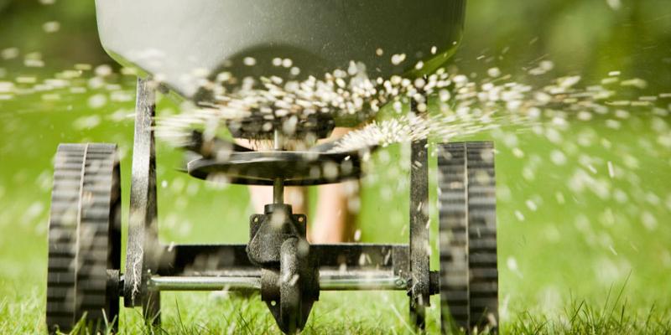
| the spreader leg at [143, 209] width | 0.03m |
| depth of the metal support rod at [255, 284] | 1.25m |
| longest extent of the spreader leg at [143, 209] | 0.26m |
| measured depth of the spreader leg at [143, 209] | 1.26m |
